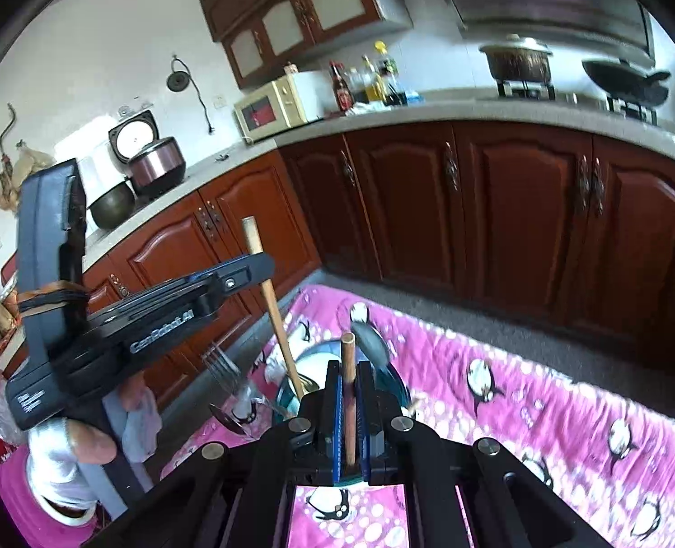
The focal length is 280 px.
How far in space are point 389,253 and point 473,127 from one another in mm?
642

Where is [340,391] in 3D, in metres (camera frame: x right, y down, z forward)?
(0.001, 0.043, 0.095)

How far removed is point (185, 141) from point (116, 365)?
1660 millimetres

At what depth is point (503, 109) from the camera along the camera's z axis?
0.520m

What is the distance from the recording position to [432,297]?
3.760 feet

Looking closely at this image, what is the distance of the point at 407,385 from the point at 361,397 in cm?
25.9

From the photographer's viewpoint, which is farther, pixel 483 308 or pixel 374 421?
pixel 483 308

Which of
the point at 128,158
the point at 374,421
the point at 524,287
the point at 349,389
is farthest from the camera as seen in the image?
the point at 128,158

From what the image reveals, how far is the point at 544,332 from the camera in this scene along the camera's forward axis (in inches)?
32.29

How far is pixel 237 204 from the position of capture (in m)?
1.095

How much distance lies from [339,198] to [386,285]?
0.467 meters

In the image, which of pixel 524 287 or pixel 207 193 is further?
pixel 207 193

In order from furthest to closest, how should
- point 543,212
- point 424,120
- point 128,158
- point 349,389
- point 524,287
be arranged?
point 128,158
point 524,287
point 424,120
point 543,212
point 349,389

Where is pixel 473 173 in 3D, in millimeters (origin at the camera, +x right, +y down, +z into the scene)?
(392, -304, 711)

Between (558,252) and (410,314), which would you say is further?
(410,314)

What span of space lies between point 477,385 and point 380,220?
34.57 inches

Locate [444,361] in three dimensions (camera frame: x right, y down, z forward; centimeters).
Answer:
(12.6, 10.1, 29.9)

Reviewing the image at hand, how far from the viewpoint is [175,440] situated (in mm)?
902

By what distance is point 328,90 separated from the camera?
126.9cm

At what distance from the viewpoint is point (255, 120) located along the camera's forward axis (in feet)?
4.506

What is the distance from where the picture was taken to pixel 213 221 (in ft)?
3.390

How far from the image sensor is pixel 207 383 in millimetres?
1124

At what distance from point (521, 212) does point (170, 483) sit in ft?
2.893
